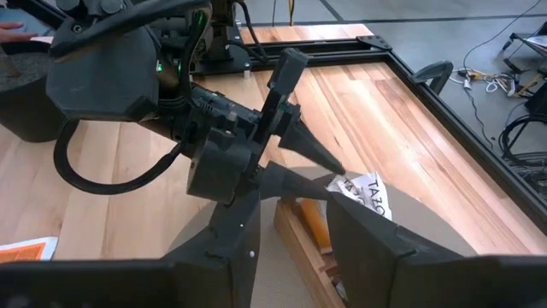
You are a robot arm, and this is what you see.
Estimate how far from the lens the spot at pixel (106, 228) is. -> 31.2 cm
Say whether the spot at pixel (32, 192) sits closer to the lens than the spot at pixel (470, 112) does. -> Yes
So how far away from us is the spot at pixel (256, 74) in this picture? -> 53.1 cm
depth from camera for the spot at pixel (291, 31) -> 64.7 cm
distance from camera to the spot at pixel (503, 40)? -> 263.3 cm
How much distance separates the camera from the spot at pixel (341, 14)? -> 279.5 cm
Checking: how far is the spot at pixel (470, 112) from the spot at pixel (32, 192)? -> 226.5 cm
